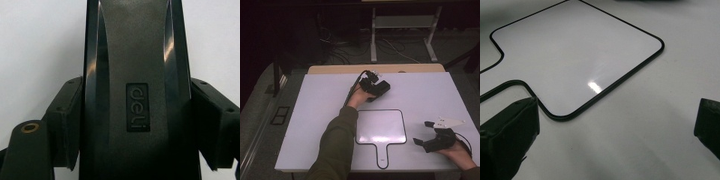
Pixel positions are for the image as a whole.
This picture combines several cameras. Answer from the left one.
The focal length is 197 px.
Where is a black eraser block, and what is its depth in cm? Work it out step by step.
Location: (136, 83)
Edge pixels: (84, 88), (189, 88)
Apparent size = 189 - 84 = 105 px
True size ≈ 4.3 cm
Distance from the camera = focal length · true size / apparent size = 197 · 4.3 / 105 = 8.1 cm
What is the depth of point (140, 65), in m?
0.08
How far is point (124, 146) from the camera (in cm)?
7.4
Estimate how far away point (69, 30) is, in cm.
16.5
